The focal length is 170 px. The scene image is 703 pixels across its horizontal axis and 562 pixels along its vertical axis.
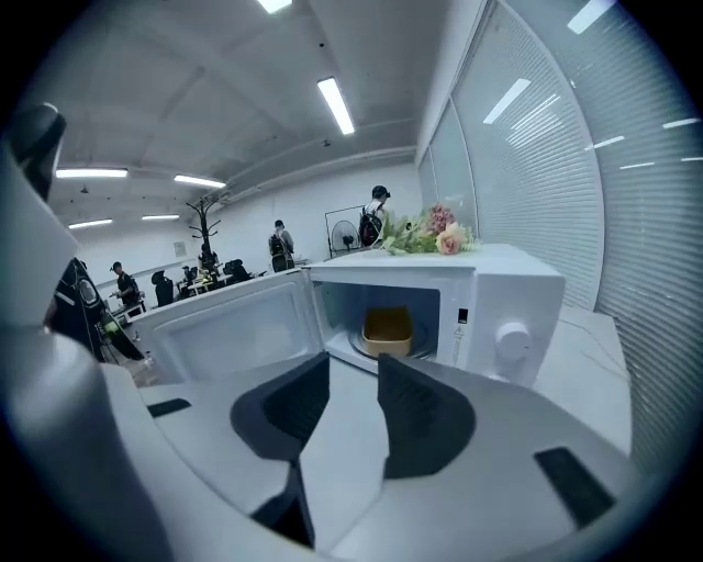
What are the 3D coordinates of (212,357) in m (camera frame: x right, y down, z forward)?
(-0.265, 0.151, 0.242)

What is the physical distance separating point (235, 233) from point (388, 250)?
20.033 ft

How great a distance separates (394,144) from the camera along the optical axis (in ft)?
10.09

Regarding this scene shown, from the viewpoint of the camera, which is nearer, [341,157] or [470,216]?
[470,216]

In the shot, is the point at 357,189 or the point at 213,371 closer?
the point at 213,371

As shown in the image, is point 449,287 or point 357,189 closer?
point 449,287

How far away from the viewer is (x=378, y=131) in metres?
3.01

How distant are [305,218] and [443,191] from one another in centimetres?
338.9

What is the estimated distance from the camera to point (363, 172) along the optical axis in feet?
12.25

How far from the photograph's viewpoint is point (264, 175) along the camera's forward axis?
3782 millimetres

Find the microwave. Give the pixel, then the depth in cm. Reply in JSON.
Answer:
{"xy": [489, 288], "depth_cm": 16.4}

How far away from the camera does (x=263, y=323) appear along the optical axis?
0.33m

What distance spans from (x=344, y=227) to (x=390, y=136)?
2.40 metres

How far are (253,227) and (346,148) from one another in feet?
11.66

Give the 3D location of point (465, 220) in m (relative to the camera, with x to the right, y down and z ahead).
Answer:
(1.323, -0.680, 1.679)

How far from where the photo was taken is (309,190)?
4098mm

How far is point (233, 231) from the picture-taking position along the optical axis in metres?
4.78

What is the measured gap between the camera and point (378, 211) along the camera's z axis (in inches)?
76.01
